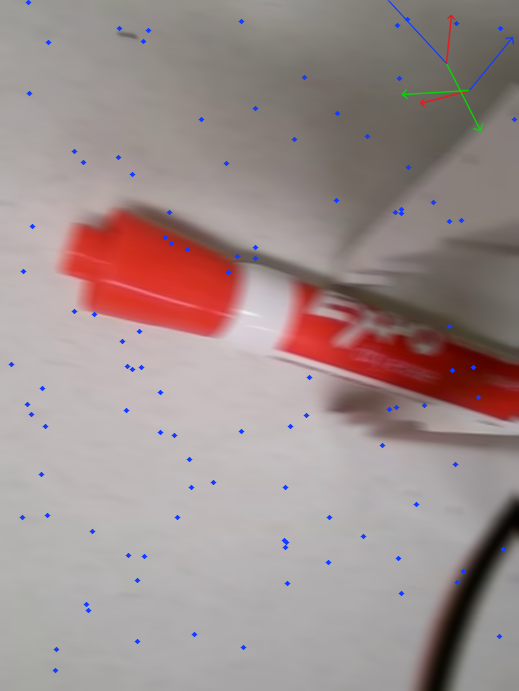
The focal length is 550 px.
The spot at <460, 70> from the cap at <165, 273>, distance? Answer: 10.1 cm
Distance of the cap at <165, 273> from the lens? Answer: 10.4 cm
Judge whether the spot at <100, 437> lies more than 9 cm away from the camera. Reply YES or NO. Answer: YES
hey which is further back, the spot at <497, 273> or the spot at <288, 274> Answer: the spot at <497, 273>
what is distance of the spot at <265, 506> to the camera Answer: 12.8 cm
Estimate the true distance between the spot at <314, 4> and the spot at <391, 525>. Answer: 12.8 cm
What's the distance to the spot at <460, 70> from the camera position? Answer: 14.3 cm
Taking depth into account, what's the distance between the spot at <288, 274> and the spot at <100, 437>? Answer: 5.2 cm
